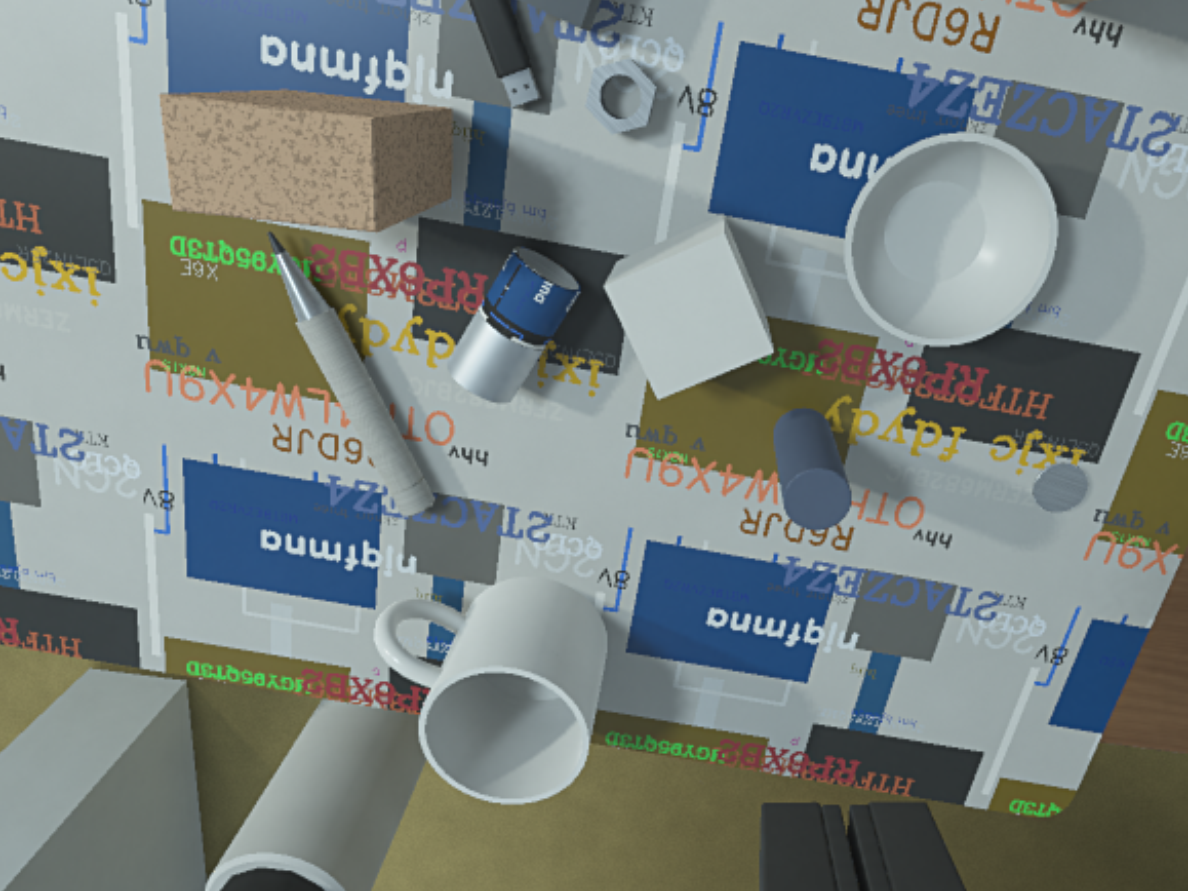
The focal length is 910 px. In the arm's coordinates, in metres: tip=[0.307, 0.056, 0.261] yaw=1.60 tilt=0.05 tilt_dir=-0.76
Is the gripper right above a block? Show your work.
Block: pixel (690, 308)
Spot straight below the gripper: (749, 277)
Offset right in the picture ≈ -0.025 m
Offset up in the picture ≈ -0.002 m
Picture right, in the arm's axes = (cos(yaw), sin(yaw)) = (cos(1.60), sin(1.60)) = (-0.029, 1.000)
Picture up, in the arm's axes = (-sin(yaw), cos(yaw)) = (-1.000, -0.029)
Move = offset right · picture right + offset up · picture up = -0.025 · (-0.029, 1.000) + (-0.002) · (-1.000, -0.029) = (0.003, -0.025) m
Target = tip + move = (0.307, 0.056) + (0.003, -0.025) = (0.310, 0.031) m
Length of the move = √(0.003² + (-0.025)²) = 0.025 m
Lined up (within 0.02 m)? 0.025 ≥ 0.02, so no
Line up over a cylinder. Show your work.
Cylinder: pixel (811, 471)
Spot straight below the gripper: (749, 277)
Offset right in the picture ≈ 0.023 m
Offset up in the picture ≈ -0.062 m
Picture right, in the arm's axes = (cos(yaw), sin(yaw)) = (cos(1.60), sin(1.60)) = (-0.029, 1.000)
Picture up, in the arm's axes = (-sin(yaw), cos(yaw)) = (-1.000, -0.029)
Move = offset right · picture right + offset up · picture up = 0.023 · (-0.029, 1.000) + (-0.062) · (-1.000, -0.029) = (0.061, 0.025) m
Target = tip + move = (0.307, 0.056) + (0.061, 0.025) = (0.368, 0.081) m
Length of the move = √(0.061² + 0.025²) = 0.066 m
Lined up already (within 0.02 m)? 0.066 ≥ 0.02, so no
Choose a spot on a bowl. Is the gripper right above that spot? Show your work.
Bowl: pixel (951, 239)
Spot straight below the gripper: (749, 277)
Offset right in the picture ≈ 0.086 m
Offset up in the picture ≈ 0.018 m
Picture right, in the arm's axes = (cos(yaw), sin(yaw)) = (cos(1.60), sin(1.60)) = (-0.029, 1.000)
Picture up, in the arm's axes = (-sin(yaw), cos(yaw)) = (-1.000, -0.029)
Move = offset right · picture right + offset up · picture up = 0.086 · (-0.029, 1.000) + 0.018 · (-1.000, -0.029) = (-0.020, 0.085) m
Target = tip + move = (0.307, 0.056) + (-0.020, 0.085) = (0.287, 0.141) m
Length of the move = √((-0.020)² + 0.085²) = 0.087 m
Lined up (within 0.02 m)? 0.087 ≥ 0.02, so no
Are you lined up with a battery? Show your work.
Battery: pixel (513, 325)
Spot straight below the gripper: (749, 277)
Offset right in the picture ≈ -0.099 m
Offset up in the picture ≈ -0.013 m
Picture right, in the arm's axes = (cos(yaw), sin(yaw)) = (cos(1.60), sin(1.60)) = (-0.029, 1.000)
Picture up, in the arm's axes = (-sin(yaw), cos(yaw)) = (-1.000, -0.029)
Move = offset right · picture right + offset up · picture up = -0.099 · (-0.029, 1.000) + (-0.013) · (-1.000, -0.029) = (0.016, -0.099) m
Target = tip + move = (0.307, 0.056) + (0.016, -0.099) = (0.323, -0.043) m
Length of the move = √(0.016² + (-0.099)²) = 0.100 m
Lined up (within 0.02 m)? 0.100 ≥ 0.02, so no
